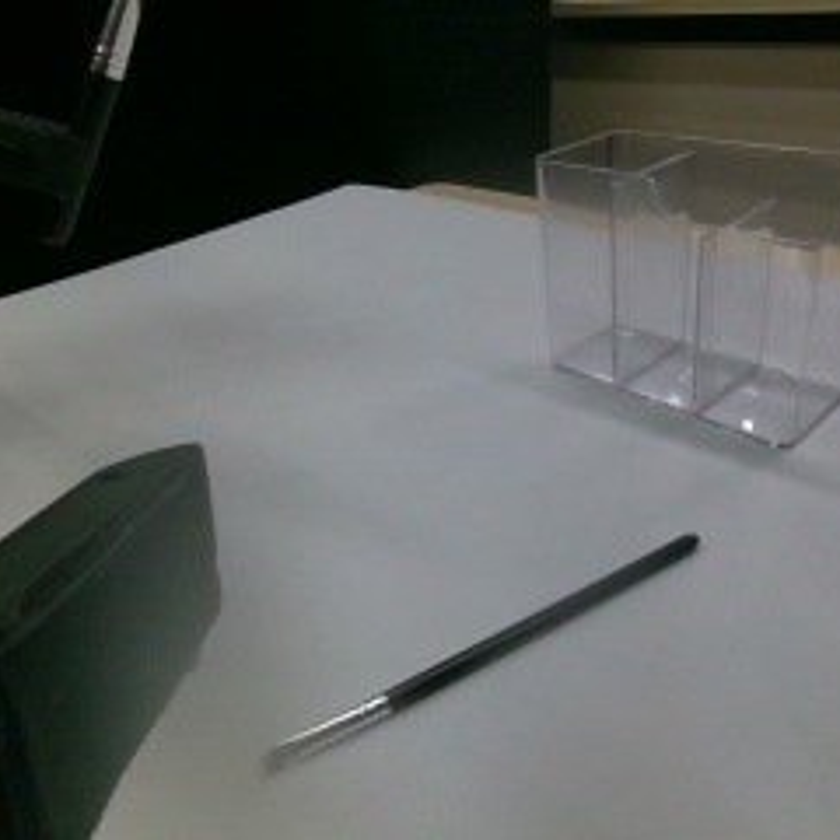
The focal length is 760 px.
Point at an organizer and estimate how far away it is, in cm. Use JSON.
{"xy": [708, 246], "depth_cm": 27.9}
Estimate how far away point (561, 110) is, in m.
1.76
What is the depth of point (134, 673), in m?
0.07
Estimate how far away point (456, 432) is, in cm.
33.1
